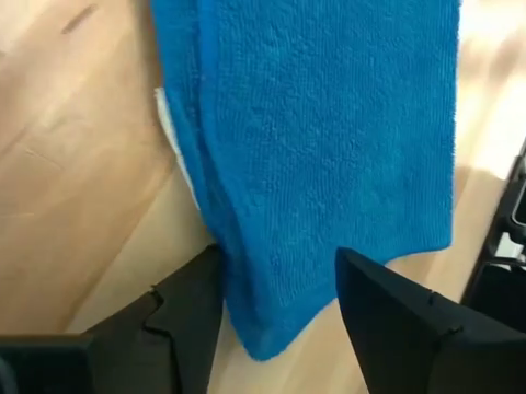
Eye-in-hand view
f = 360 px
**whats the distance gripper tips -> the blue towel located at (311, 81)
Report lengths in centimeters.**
5.4

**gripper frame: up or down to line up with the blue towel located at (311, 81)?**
up

